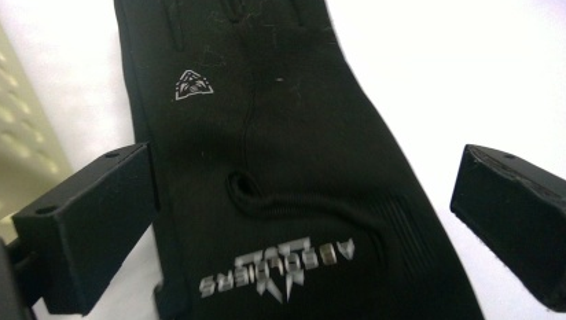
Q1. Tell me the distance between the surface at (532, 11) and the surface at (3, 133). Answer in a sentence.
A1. The distance of the surface at (532, 11) from the surface at (3, 133) is about 27.2 cm.

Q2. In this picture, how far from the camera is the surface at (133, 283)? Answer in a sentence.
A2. The scene depth at the surface at (133, 283) is 11.9 cm.

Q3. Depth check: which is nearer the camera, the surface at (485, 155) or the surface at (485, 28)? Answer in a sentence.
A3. Between the surface at (485, 155) and the surface at (485, 28), the one closer to the camera is the surface at (485, 155).

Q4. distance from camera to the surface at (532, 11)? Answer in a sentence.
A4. The depth of the surface at (532, 11) is 18.2 cm.

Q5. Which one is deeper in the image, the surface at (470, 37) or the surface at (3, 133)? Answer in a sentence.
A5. Of the surface at (3, 133) and the surface at (470, 37), the one with the larger depth is the surface at (470, 37).

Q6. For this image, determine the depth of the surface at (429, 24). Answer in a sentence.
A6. Looking through the camera, the surface at (429, 24) is about 17.4 cm away.

